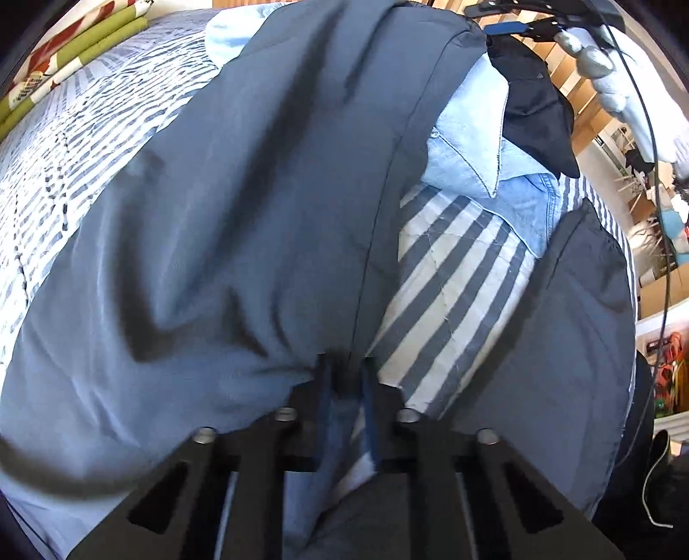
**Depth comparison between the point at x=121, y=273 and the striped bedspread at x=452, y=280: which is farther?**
The striped bedspread at x=452, y=280.

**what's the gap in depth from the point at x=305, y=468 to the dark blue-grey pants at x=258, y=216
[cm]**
Approx. 5.4cm.

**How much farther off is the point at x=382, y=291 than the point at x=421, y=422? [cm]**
Approx. 5.7cm.

